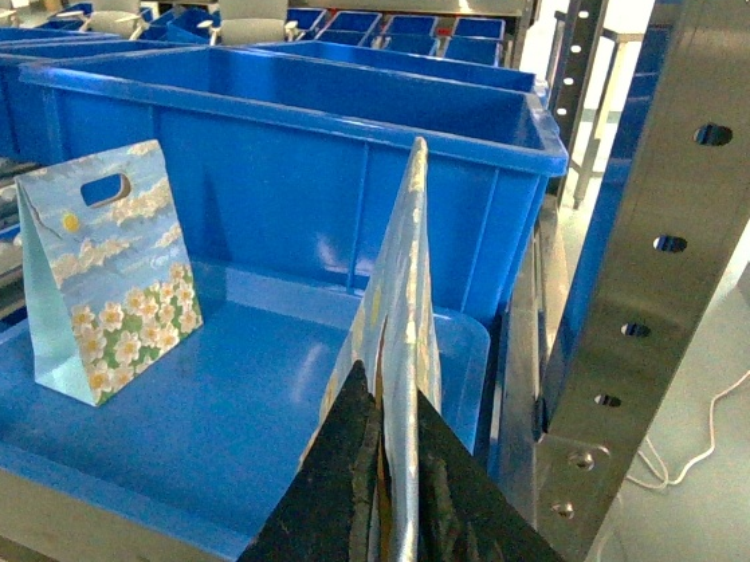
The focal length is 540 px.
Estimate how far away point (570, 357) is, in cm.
27.8
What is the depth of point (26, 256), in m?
0.325
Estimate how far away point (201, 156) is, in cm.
46.4
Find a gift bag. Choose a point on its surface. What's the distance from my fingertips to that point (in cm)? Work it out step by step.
Where the fingertips would meet: pixel (377, 372), depth: about 10.1 cm
Gift bag: pixel (108, 274), depth: about 35.5 cm
Ahead = object depth - fingertip depth = 35.5 - 10.1 = 25.4 cm
Right of the fingertips: about -15.5 cm
Down from the fingertips: about -0.7 cm
Straight-line distance = sqrt(ahead^2 + right^2 + down^2) = sqrt(25.4^2 + (-15.5)^2 + (-0.7)^2) = 29.8 cm
